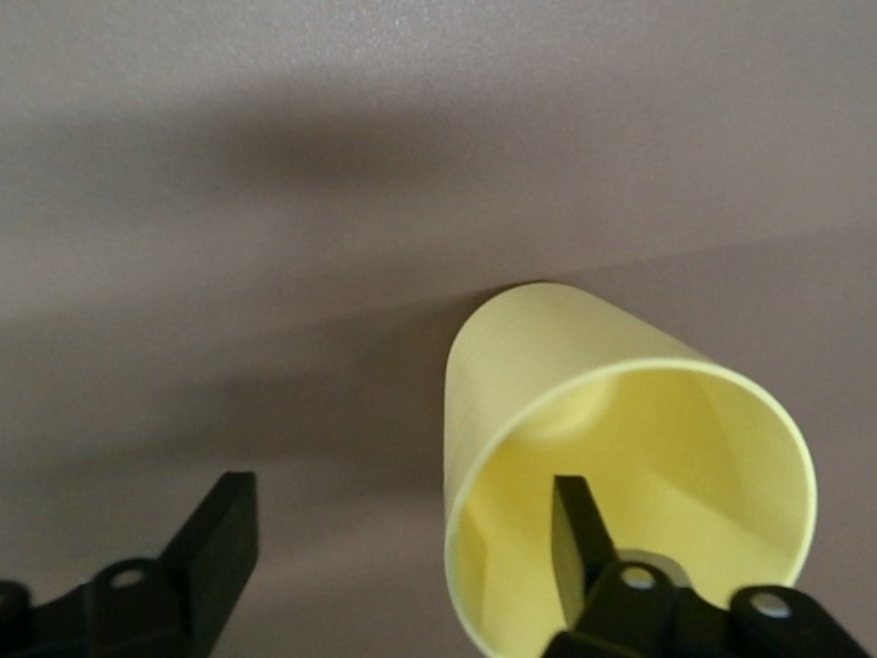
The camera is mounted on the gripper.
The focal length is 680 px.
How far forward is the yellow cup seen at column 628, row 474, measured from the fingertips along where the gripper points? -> Roughly 29 mm
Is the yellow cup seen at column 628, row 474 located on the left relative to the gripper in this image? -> No
